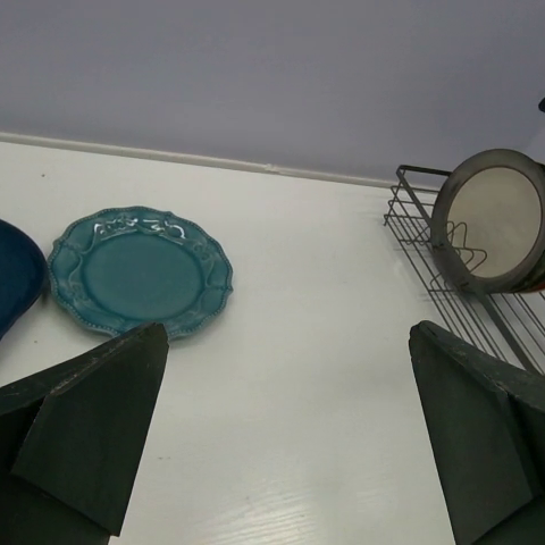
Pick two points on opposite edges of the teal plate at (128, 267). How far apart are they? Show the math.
Actual size ≈ 20.1 cm
Edge pixels: (49, 268), (231, 275)
Apparent size = √((231 − 49)² + (275 − 268)²) = 182 px
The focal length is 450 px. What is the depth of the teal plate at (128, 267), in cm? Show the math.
Depth = focal length × actual size / apparent size = 450 × 20.1 / 182 = 49.7 cm
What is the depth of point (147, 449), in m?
0.401
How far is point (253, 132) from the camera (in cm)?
74.6
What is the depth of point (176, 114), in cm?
68.2
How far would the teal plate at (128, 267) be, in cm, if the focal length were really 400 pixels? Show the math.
Depth = focal length × actual size / apparent size = 400 × 20.1 / 182 = 44.2 cm
